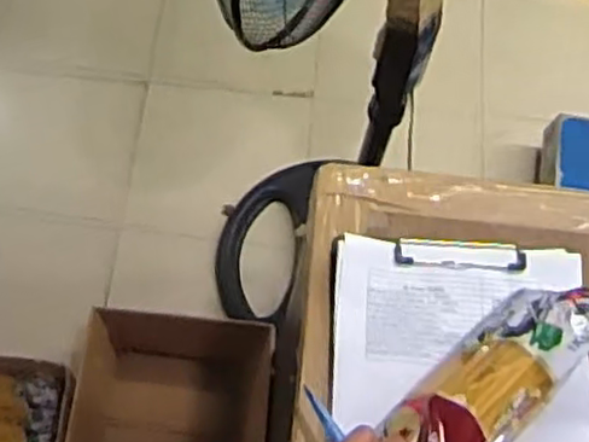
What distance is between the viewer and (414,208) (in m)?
0.818

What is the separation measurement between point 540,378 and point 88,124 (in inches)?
61.56

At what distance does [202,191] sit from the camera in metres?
1.998

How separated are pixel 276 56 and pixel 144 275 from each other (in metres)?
0.644

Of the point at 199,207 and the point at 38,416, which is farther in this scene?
the point at 199,207

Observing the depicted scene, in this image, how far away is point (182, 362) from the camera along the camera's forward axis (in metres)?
1.586

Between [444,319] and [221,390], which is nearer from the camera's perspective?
[444,319]

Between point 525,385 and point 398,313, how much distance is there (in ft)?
0.462

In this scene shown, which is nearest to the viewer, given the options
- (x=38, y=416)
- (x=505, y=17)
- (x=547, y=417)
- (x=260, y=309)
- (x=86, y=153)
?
(x=547, y=417)

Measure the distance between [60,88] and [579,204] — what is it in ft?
5.008

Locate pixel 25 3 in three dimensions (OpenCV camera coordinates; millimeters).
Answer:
(-738, -599, 2170)

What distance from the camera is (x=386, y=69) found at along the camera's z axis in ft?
3.791

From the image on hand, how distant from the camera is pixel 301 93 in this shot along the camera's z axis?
2002mm

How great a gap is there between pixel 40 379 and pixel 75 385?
0.097 meters

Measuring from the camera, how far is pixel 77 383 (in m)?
1.425

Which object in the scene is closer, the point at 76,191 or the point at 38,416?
the point at 38,416

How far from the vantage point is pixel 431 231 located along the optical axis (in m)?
0.808

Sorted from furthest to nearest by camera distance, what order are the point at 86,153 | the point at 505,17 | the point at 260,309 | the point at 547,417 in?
the point at 505,17 > the point at 86,153 > the point at 260,309 > the point at 547,417

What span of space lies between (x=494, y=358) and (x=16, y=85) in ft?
5.586

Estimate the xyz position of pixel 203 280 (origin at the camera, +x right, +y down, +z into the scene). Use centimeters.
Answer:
(-20.1, 13.2, 175.3)

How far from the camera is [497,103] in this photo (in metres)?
2.263

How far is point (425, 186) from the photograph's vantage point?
0.834 meters

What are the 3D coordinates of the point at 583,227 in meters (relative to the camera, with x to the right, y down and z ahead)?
(0.277, 0.008, 0.817)
